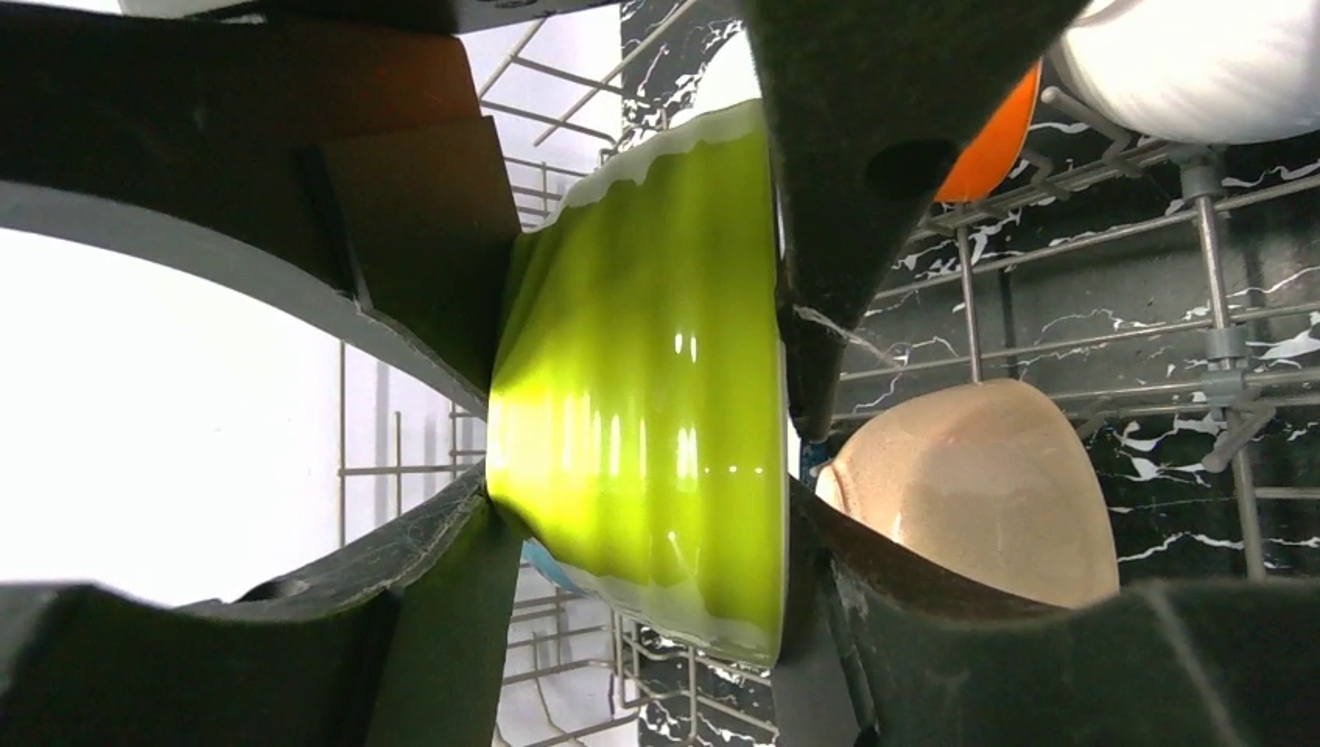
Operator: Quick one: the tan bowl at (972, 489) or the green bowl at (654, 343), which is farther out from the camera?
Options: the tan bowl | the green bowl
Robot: the tan bowl
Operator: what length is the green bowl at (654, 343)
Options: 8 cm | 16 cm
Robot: 8 cm
